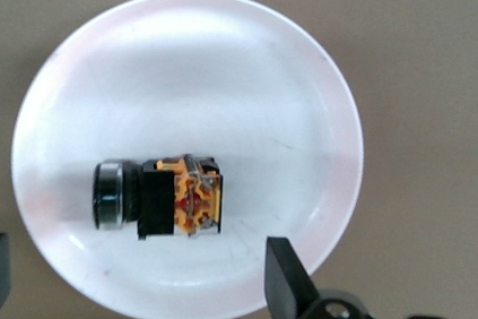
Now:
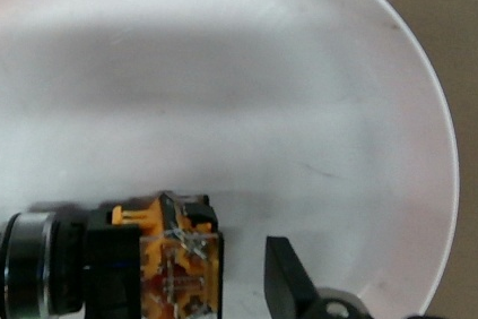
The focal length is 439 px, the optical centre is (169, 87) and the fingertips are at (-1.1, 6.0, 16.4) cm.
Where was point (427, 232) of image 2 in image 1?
[346, 183]
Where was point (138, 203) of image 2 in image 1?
[171, 160]
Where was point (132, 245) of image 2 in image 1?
[169, 181]
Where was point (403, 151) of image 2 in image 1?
[333, 133]
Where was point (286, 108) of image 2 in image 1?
[261, 103]
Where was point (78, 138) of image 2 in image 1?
[136, 118]
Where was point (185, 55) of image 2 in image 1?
[202, 70]
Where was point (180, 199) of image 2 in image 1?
[196, 159]
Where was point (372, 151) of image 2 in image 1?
[314, 132]
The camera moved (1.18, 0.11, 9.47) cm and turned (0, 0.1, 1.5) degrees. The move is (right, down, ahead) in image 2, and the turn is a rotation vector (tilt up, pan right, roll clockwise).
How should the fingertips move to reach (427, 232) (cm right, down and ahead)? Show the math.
Match in image 1: (346, 183)
Lens distortion: small
Corrected for the turn = (346, 183) rotated by (0, -0.1, -1.5) degrees = (348, 178)
Shift in x = 348 - 427 = -79 px
Pixels from centre = 348 - 169 = 179 px
Depth = (focal length * move right - pixels from centre * move ahead) / shift = (439 * 1.18 - 179 * 9.47) / (-79) = (518.02 - 1695.13) / (-79) = -1177.11 / (-79) = 14.9 cm
Right of the camera ~ 8.9 cm
Down from the camera ~ 5.0 cm
Offset = (right, down, depth) - fingertips = (8.9, 5.0, 14.9) - (-1.1, 6.0, 16.4) = (10.0, -1.0, -1.5) cm
Between the fingers? no
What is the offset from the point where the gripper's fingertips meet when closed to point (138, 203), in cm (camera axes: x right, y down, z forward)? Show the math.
Match in image 1: (171, 160)
Lens distortion: small
Corrected for the turn = (171, 160) rotated by (0, -0.1, -1.5) degrees = (172, 160)
Shift in y = 160 - 203 = -43 px
Pixels from centre = 160 - 87 = 73 px
Depth = (focal length * move down - pixels from centre * move ahead) / shift = (439 * 0.11 - 73 * 9.47) / (-43) = (48.29 - 691.31) / (-43) = -643.02 / (-43) = 15.0 cm
Right of the camera = (x - centre x) * depth / focal length = (138 - 169) * 15.0 / 439 = -1.1 cm
Down from the camera = (y - centre y) * depth / focal length = (203 - 87) * 15.0 / 439 = 4.0 cm
Offset = (right, down, depth) - fingertips = (-1.1, 4.0, 15.0) - (-1.1, 6.0, 16.4) = (0.0, -2.0, -1.4) cm
Between the fingers? no
